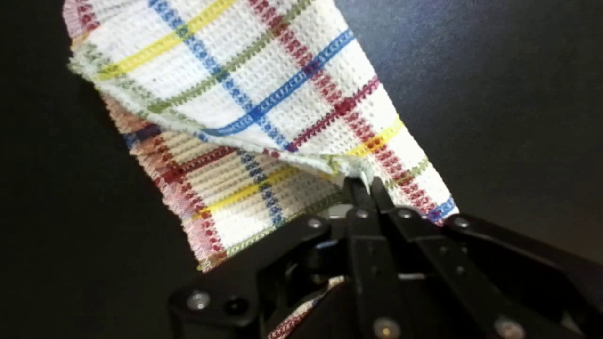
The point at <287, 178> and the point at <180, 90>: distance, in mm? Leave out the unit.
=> 75
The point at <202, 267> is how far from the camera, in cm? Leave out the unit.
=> 20.1
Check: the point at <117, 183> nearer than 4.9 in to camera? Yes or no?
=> no
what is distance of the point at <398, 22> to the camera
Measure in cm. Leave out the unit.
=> 22.1
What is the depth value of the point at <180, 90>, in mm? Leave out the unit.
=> 183
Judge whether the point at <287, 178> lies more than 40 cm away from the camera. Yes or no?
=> no
